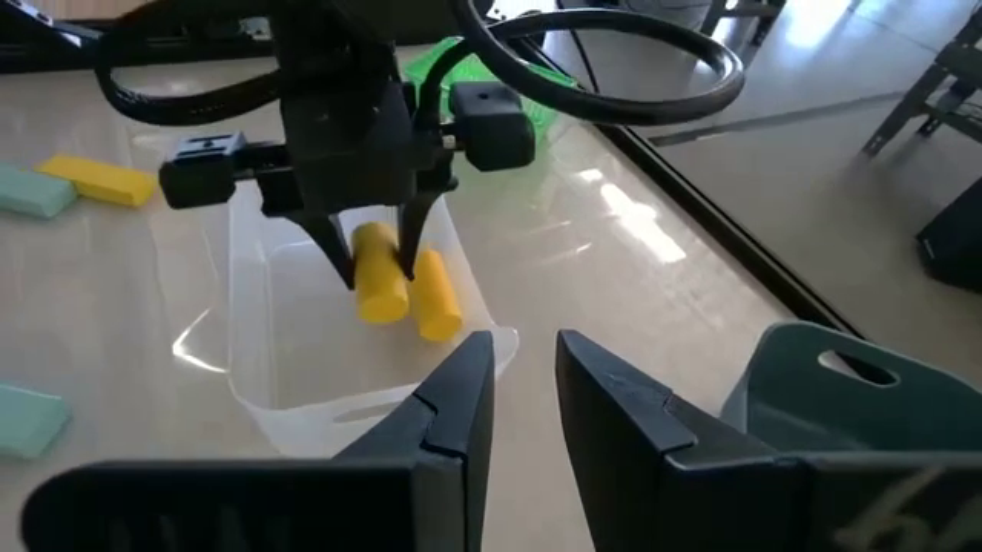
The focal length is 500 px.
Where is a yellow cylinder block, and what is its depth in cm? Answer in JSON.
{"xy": [379, 281], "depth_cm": 29.7}
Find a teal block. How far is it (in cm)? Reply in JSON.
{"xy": [36, 193], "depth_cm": 35.8}
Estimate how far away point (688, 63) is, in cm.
294.3
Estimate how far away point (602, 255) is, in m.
0.433
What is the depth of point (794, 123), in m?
2.713
